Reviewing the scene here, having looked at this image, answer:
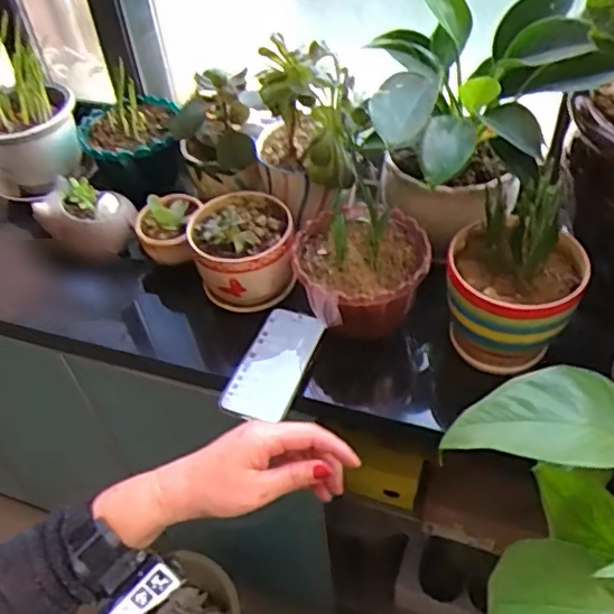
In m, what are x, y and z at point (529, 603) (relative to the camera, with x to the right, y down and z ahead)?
(0.115, 0.154, 0.326)

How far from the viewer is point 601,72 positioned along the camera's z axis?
0.618 metres

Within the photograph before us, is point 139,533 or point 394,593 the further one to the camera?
point 394,593

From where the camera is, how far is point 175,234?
770 millimetres

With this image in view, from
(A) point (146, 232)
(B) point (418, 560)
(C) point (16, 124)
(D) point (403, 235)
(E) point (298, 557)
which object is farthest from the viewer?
(E) point (298, 557)

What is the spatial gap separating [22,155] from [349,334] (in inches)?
20.88

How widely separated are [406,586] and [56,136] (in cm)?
100.4

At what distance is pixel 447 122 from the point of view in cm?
63.3

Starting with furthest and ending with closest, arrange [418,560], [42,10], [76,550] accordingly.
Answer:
[418,560]
[42,10]
[76,550]

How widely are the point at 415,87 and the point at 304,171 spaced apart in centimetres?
18.5

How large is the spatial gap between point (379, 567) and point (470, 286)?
2.692 ft

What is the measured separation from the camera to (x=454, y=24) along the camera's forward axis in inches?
27.34

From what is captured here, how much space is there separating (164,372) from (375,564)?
718mm

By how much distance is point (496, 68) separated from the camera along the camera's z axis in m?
0.645

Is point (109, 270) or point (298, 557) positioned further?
point (298, 557)

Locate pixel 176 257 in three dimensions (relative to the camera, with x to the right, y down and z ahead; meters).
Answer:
(-0.160, -0.061, 0.768)

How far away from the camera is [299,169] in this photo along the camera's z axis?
2.484 ft

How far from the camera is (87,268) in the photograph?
2.815ft

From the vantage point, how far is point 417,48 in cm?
65.9

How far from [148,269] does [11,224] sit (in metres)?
0.245

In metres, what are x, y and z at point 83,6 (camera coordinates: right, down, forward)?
(-0.303, -0.408, 0.851)

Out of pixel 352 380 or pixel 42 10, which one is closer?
pixel 352 380

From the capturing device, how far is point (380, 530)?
1.210 metres
